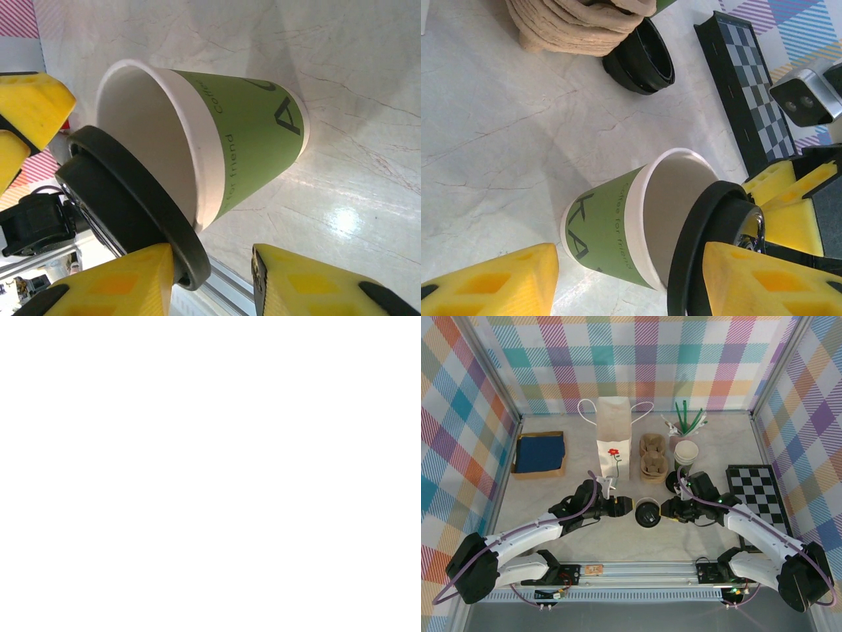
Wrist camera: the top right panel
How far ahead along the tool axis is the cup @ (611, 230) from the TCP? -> 4.5 cm
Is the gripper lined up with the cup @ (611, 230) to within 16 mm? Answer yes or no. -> no
